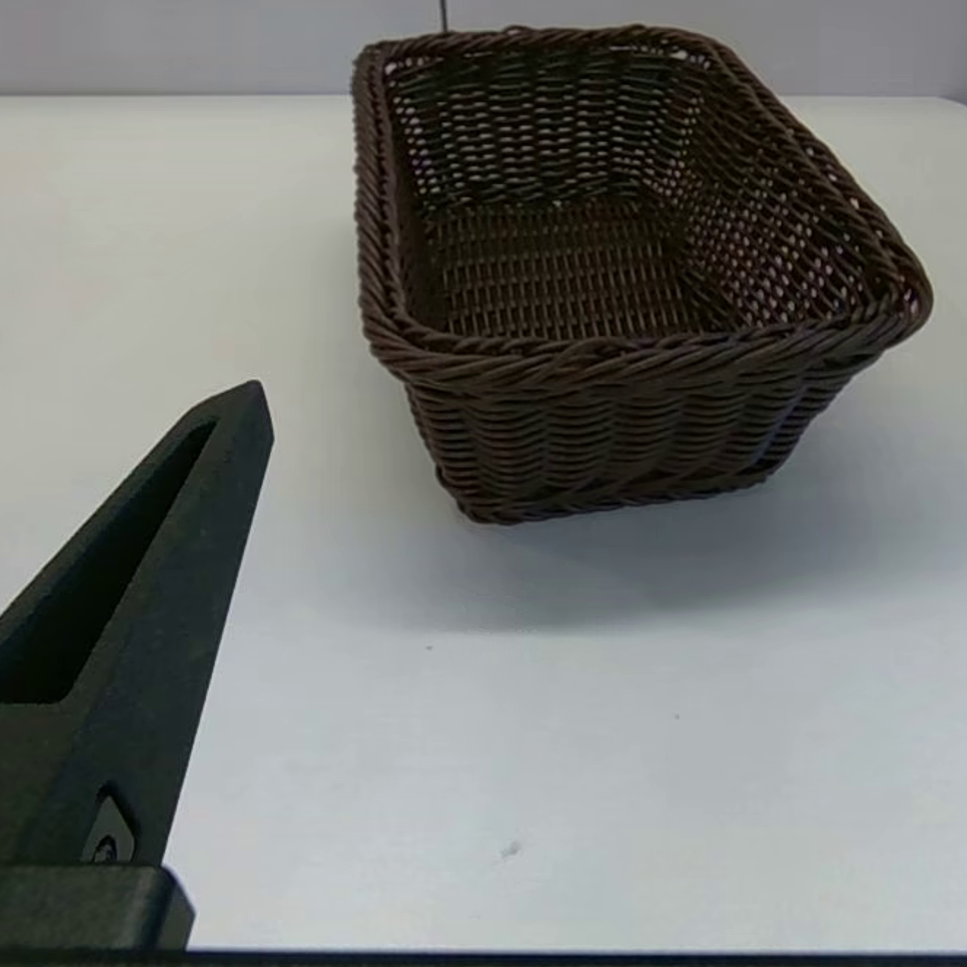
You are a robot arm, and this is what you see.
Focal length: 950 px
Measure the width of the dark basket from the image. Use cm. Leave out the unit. 19.4
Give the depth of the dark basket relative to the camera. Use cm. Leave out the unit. 51.2
